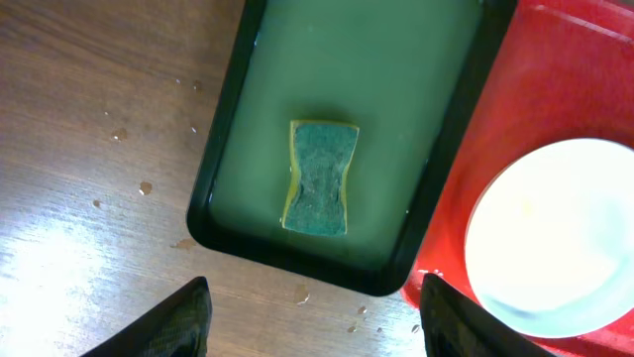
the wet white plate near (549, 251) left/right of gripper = Right.
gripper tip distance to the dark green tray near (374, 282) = 211 mm.
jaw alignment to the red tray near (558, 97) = Right 216 mm / up 12 mm.
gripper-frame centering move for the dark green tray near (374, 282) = Right 52 mm / down 139 mm.
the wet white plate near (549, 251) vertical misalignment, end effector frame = Down 125 mm.
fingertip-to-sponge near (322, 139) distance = 174 mm.
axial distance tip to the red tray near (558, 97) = 219 mm.
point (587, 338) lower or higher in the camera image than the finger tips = Lower.
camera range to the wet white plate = 307 mm.
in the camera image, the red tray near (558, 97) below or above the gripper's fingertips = Above.
